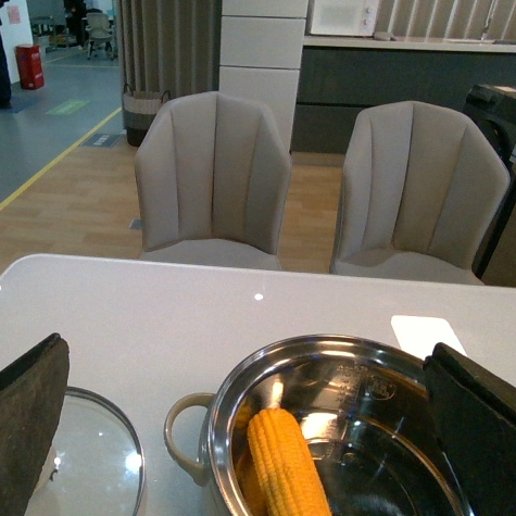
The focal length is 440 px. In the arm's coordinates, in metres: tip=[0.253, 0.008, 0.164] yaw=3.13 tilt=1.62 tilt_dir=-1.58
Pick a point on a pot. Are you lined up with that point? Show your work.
Pot: pixel (337, 353)
Going straight down, the gripper lands: below the image
Gap right in the image ≈ 0.122 m
Gap up in the image ≈ 0.245 m
Image right, in the arm's axes = (cos(yaw), sin(yaw)) = (cos(3.13), sin(3.13)) = (-1.000, 0.012)
Image up, in the arm's axes = (-sin(yaw), cos(yaw)) = (-0.012, -1.000)
Move = gap right × image right + gap up × image up = 0.122 × (-1.000, 0.012) + 0.245 × (-0.012, -1.000) = (-0.125, -0.244) m
Target = tip + move = (0.253, 0.008) + (-0.125, -0.244) = (0.128, -0.236) m
Distance to move = √((-0.125)² + (-0.244)²) = 0.274 m
Lined up (within 0.02 m)? 0.274 ≥ 0.02, so no
